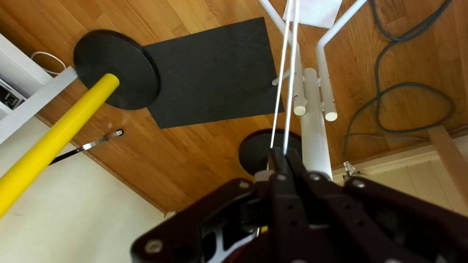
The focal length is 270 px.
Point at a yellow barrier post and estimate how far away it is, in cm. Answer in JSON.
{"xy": [70, 127], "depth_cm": 88.1}
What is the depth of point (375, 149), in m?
1.208
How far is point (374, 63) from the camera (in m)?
0.937
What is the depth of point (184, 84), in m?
1.127
